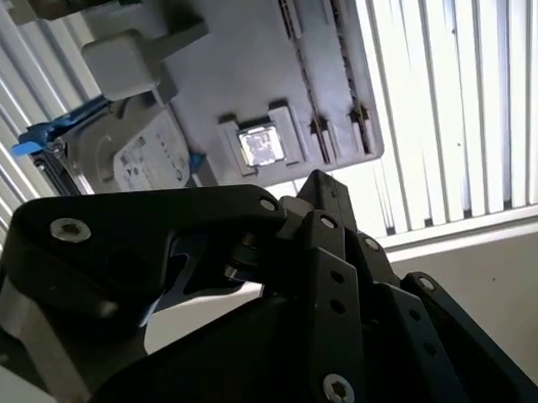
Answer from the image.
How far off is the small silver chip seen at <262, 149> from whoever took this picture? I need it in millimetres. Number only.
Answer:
358
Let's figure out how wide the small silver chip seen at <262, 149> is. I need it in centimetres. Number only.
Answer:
3.6
